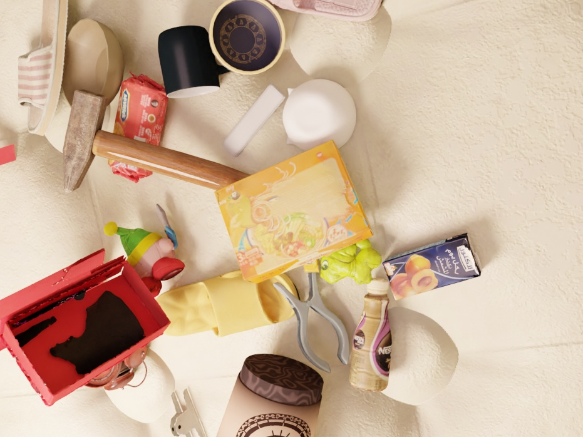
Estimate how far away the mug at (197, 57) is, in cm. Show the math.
Edges: (193, 25), (193, 96)
Real size ≈ 11.2 cm
Size in pixels = 96 - 25 = 71 px
Focal length ≈ 570 px
Distance = focal length × real size / size in pixels = 570 × 11.2 / 71 = 89.9 cm
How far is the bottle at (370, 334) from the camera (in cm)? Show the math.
Edges: (379, 277), (367, 391)
Real size ≈ 17.3 cm
Size in pixels = √((379 - 367)² + (391 - 277)²) = 115 px
Distance = focal length × real size / size in pixels = 570 × 17.3 / 115 = 85.7 cm
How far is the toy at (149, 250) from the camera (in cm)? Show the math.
Edges: (105, 224), (159, 293)
Real size ≈ 14.7 cm
Size in pixels = √((159 - 105)² + (293 - 224)²) = 88 px
Distance = focal length × real size / size in pixels = 570 × 14.7 / 88 = 95.2 cm
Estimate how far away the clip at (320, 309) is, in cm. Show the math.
Edges: (307, 272), (347, 364)
Real size ≈ 15.4 cm
Size in pixels = √((347 - 307)² + (364 - 272)²) = 100 px
Distance = focal length × real size / size in pixels = 570 × 15.4 / 100 = 87.8 cm
